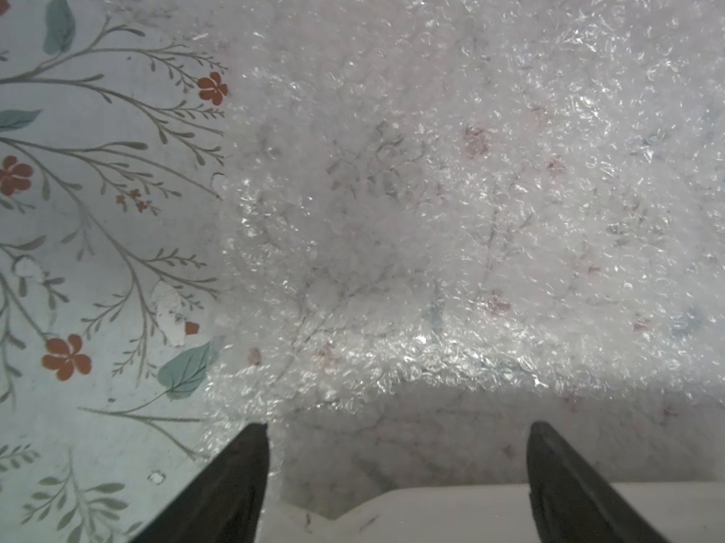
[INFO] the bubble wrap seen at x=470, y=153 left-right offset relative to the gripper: Right by 1.2 inches
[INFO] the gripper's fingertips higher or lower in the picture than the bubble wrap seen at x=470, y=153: Lower
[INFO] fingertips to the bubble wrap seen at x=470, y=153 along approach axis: 4.4 inches
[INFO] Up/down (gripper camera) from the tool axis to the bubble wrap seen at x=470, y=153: Up
